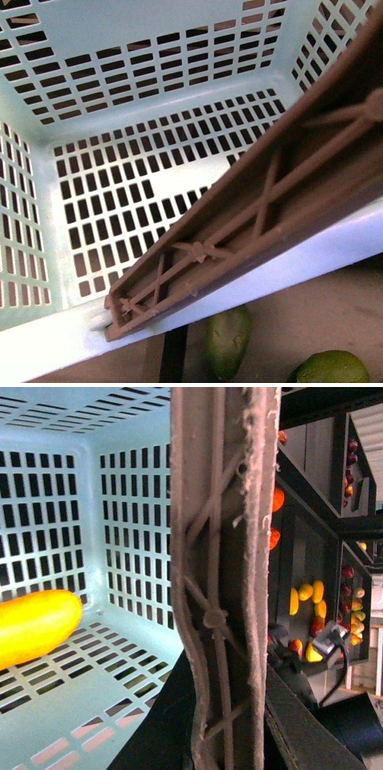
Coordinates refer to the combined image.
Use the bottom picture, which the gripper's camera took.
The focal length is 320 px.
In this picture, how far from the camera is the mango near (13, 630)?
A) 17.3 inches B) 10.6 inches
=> B)
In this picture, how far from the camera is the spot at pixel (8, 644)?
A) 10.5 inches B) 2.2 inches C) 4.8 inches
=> A)
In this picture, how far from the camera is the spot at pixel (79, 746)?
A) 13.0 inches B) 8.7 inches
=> B)
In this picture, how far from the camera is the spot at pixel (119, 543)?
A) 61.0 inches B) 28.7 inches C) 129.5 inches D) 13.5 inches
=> D)
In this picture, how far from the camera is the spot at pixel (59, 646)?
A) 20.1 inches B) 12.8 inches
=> B)
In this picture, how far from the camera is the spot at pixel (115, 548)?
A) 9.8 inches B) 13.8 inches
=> B)
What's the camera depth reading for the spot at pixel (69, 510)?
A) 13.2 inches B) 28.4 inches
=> A)
